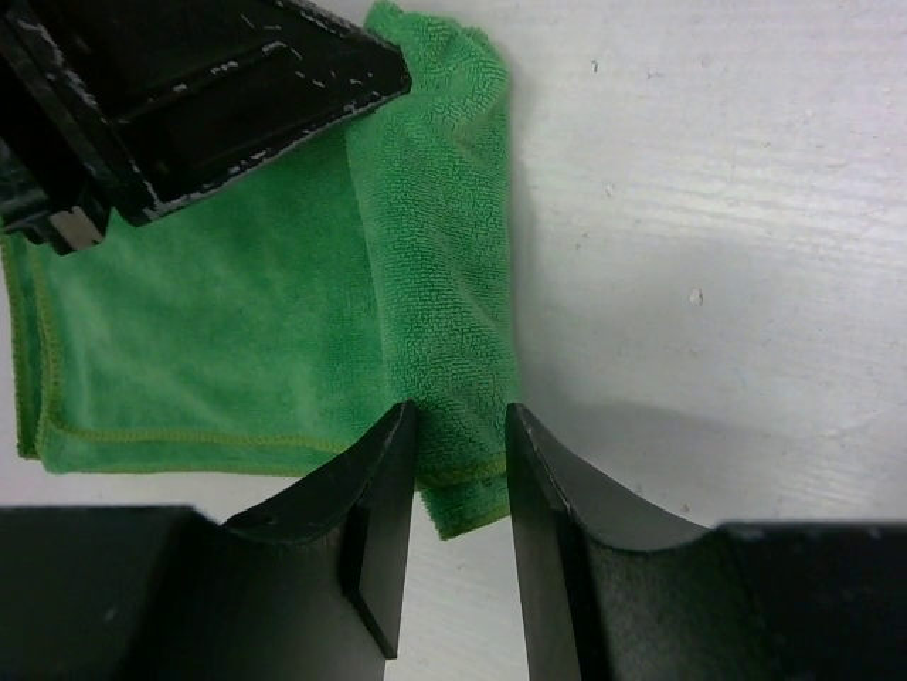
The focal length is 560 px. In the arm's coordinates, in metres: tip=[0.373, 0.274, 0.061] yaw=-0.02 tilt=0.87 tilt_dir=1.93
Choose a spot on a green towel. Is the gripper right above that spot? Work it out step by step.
Green towel: at (237, 334)
Spot straight below the gripper: (467, 413)
Gap right in the picture: about -0.107 m
Gap up in the picture: about 0.018 m
Picture right, in the arm's axes = (cos(yaw), sin(yaw)) = (cos(-0.02), sin(-0.02)) = (1.000, -0.020)
Picture up, in the arm's axes = (-sin(yaw), cos(yaw)) = (0.020, 1.000)
Move = gap right * picture right + gap up * picture up = -0.107 * (1.000, -0.020) + 0.018 * (0.020, 1.000) = (-0.107, 0.020) m
Goal = tip + move = (0.373, 0.274) + (-0.107, 0.020) = (0.266, 0.294) m
Length of the move = sqrt((-0.107)^2 + 0.020^2) = 0.109 m
Lined up (within 0.02 m)? 0.109 >= 0.02, so no
